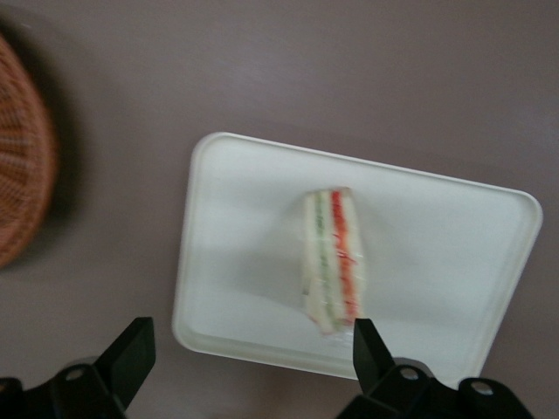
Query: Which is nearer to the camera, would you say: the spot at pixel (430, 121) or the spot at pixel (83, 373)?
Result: The spot at pixel (83, 373).
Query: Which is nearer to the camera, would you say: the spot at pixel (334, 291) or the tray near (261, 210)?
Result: The spot at pixel (334, 291).
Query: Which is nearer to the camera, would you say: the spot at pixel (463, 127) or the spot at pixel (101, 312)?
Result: The spot at pixel (463, 127).
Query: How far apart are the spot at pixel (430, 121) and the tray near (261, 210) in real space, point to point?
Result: 0.200 meters.
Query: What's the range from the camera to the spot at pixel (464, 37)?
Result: 0.329 meters.
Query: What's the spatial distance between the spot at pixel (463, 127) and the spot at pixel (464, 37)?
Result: 0.085 meters.
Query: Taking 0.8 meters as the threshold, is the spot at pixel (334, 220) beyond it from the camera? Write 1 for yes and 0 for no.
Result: 0
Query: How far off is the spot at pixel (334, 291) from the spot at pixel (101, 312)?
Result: 0.292 meters.
